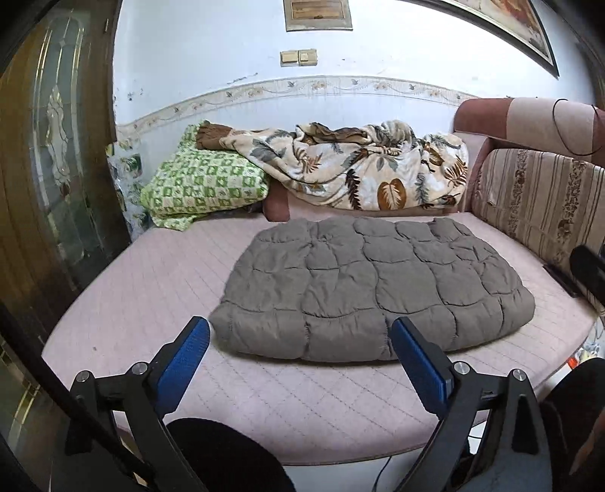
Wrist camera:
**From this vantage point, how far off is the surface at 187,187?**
74 cm.

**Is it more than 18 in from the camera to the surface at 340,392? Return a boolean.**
False

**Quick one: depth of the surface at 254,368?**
30 cm.

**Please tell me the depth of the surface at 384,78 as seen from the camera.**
84 cm.

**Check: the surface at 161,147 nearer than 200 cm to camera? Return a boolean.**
True

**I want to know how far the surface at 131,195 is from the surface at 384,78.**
137 cm.

